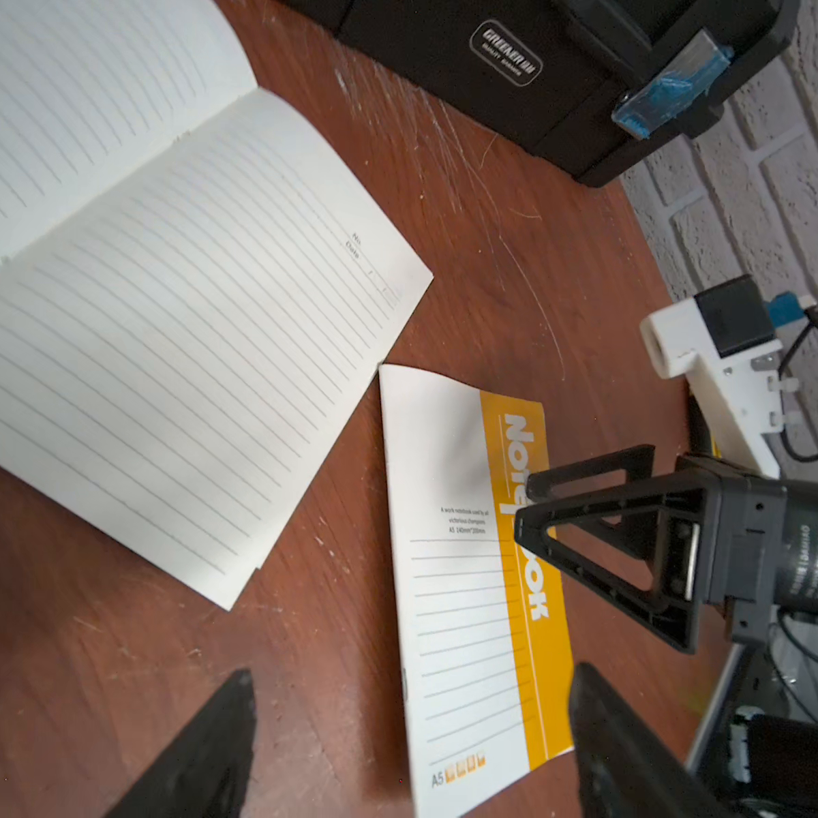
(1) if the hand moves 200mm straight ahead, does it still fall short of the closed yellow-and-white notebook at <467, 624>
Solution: No.
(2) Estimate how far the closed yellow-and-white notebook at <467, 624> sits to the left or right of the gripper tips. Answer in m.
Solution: Should be 0.028m to the right.
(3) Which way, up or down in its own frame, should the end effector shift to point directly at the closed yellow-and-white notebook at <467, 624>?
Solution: You'd move down.
